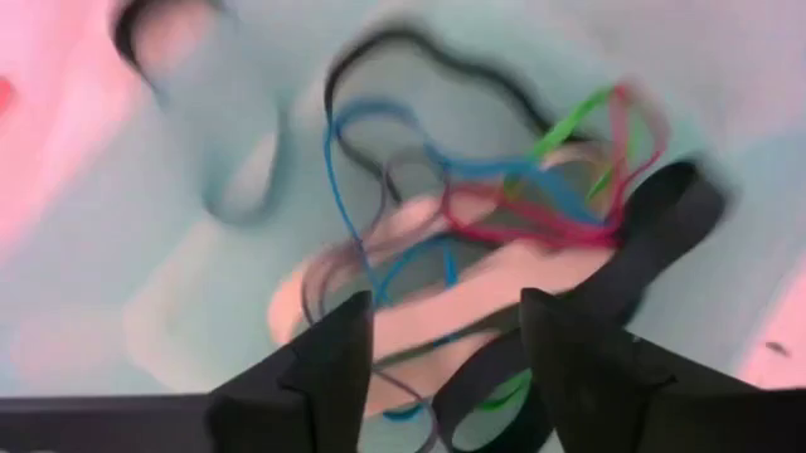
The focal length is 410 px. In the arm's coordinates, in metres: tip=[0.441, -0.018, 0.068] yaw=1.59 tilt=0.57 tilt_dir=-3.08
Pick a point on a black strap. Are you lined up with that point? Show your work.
Black strap: pixel (496, 363)
Where the gripper would land: (439, 306)
Offset right in the picture ~ 0.020 m
Offset up in the picture ~ -0.019 m
Picture right, in the arm's axes = (cos(yaw), sin(yaw)) = (cos(1.59), sin(1.59)) = (-0.019, 1.000)
Picture up, in the arm's axes = (-sin(yaw), cos(yaw)) = (-1.000, -0.019)
Move = offset right * picture right + offset up * picture up = 0.020 * (-0.019, 1.000) + (-0.019) * (-1.000, -0.019) = (0.019, 0.020) m
Target = tip + move = (0.441, -0.018) + (0.019, 0.020) = (0.460, 0.002) m
Distance to move = sqrt(0.019**2 + 0.020**2) = 0.028 m
Lined up (within 0.02 m)? 0.028 >= 0.02, so no
